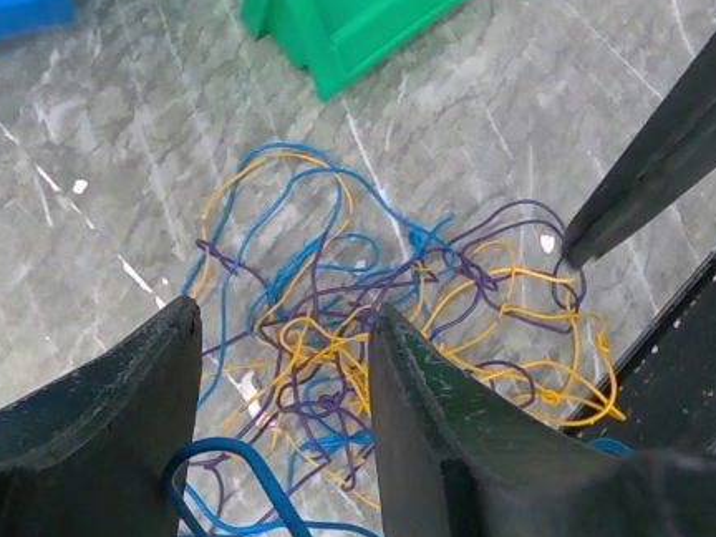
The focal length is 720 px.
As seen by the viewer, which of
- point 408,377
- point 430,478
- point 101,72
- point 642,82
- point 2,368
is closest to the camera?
point 430,478

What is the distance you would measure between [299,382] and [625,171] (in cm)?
26.5

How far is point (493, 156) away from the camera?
15.42 inches

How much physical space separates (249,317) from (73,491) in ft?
0.93

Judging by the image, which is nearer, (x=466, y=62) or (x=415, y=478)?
(x=415, y=478)

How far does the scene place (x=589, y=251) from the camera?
11.5 cm

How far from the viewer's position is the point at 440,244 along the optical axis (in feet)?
1.24

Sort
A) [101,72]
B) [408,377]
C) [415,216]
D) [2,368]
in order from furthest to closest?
[415,216] > [101,72] > [2,368] > [408,377]

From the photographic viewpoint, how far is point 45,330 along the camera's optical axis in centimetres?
32.4

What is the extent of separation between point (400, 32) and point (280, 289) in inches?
5.50

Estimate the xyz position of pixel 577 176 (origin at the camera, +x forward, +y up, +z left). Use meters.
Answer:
(0.404, 0.052, -0.122)

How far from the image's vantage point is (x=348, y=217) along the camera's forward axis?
0.37 meters

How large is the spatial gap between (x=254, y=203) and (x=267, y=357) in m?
0.08

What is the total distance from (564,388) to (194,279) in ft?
0.66

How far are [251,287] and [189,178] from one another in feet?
0.20

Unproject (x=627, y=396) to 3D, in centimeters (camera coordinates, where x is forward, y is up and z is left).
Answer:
(39.6, -6.8, -14.4)

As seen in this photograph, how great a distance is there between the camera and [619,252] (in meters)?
0.41

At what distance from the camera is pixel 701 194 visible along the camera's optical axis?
0.42 metres

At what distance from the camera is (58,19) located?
30.9cm

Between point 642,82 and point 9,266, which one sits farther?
point 642,82

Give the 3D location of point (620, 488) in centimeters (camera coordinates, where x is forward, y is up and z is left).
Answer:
(3.5, -1.0, -1.2)

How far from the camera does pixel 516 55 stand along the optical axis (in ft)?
1.32

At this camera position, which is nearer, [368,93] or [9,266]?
[9,266]
